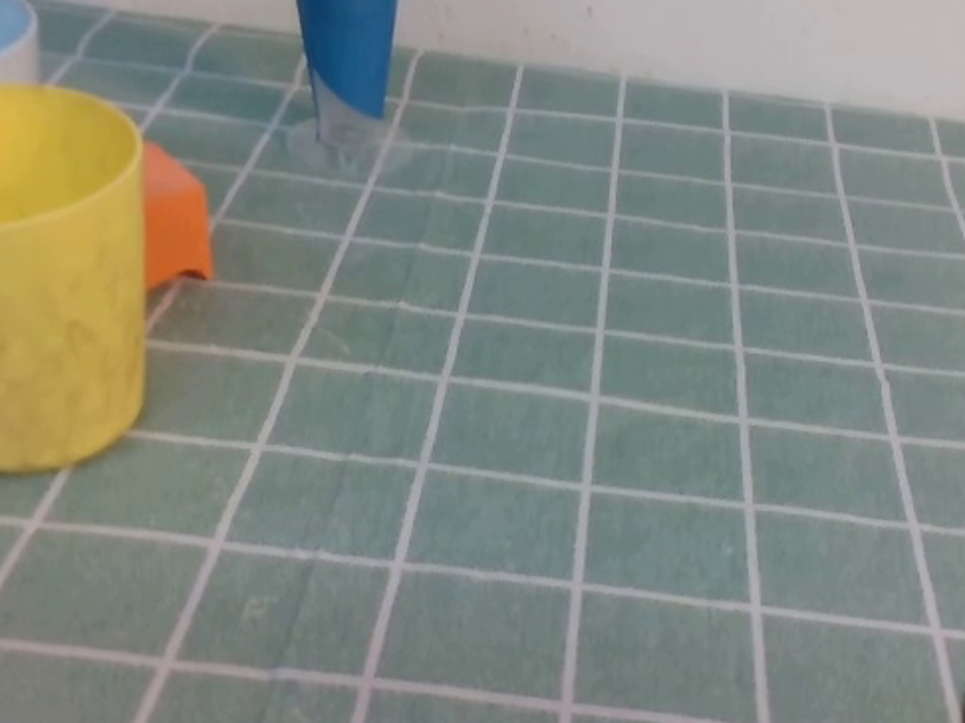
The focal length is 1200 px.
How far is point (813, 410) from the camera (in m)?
0.400
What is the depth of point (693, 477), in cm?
36.8
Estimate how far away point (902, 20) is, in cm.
54.4
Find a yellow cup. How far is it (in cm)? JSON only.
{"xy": [28, 279], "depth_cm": 29.5}
